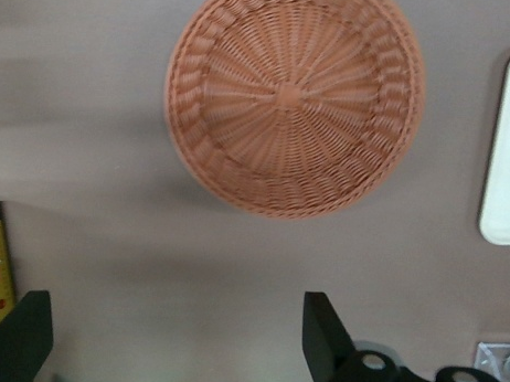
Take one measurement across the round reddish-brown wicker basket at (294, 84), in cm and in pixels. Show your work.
True size: about 28.8 cm
Edge pixels: (166, 90), (423, 90)
Apparent size = 423 - 166 = 257 px
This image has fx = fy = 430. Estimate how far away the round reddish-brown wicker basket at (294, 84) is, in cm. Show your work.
Depth = focal length * true size / apparent size = 430 * 28.8 / 257 = 48.2 cm
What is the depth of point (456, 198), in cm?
56.7
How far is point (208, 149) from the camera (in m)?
0.541
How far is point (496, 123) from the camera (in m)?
0.536
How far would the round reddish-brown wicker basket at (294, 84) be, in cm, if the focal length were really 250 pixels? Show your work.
Depth = focal length * true size / apparent size = 250 * 28.8 / 257 = 28.0 cm
